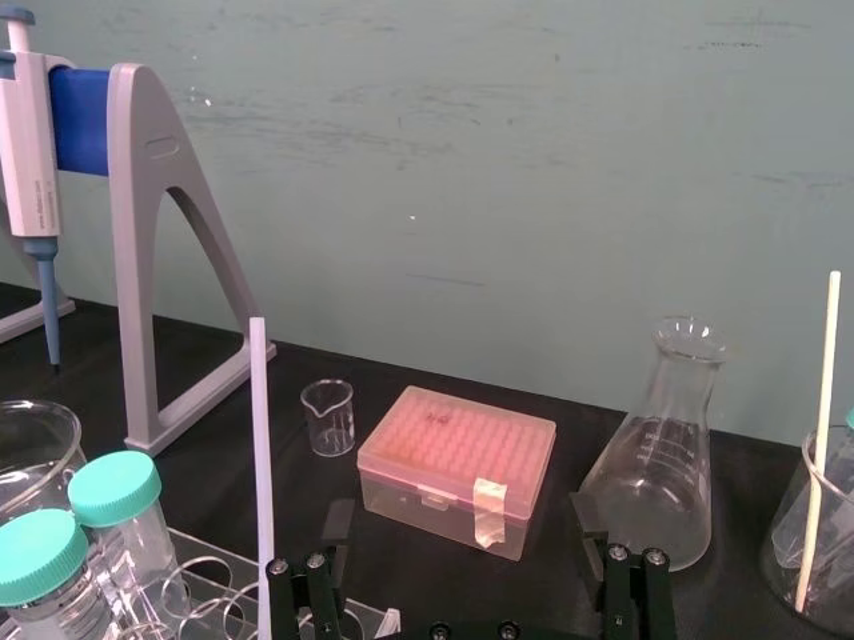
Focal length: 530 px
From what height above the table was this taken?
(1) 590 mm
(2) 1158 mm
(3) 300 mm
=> 3
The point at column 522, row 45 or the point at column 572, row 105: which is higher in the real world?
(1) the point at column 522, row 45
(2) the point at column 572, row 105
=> 1
